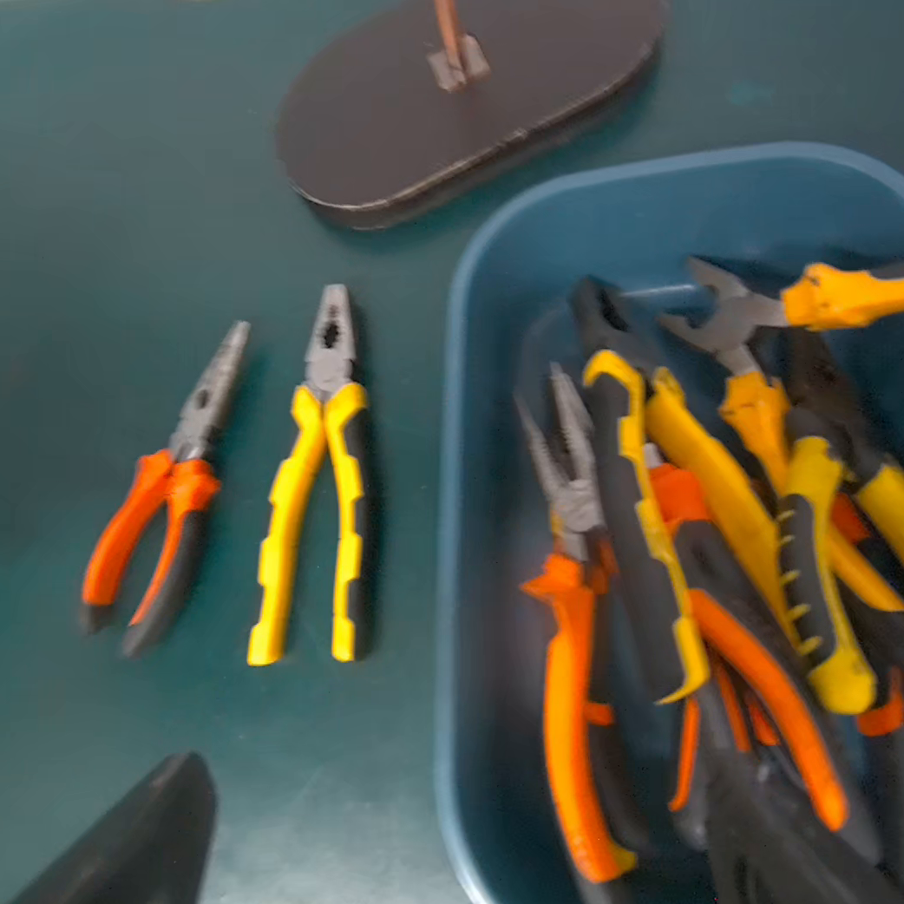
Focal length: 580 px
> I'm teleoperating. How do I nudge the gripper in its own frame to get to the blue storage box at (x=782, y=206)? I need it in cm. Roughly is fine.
Approximately 13 cm right, 7 cm up and 19 cm forward.
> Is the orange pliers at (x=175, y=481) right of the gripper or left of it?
The answer is left.
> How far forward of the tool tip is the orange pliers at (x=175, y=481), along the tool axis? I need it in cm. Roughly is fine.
About 19 cm.
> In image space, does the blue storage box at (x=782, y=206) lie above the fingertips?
Yes.
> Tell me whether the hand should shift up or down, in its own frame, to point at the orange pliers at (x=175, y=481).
In the tool frame, the vertical direction toward the orange pliers at (x=175, y=481) is down.
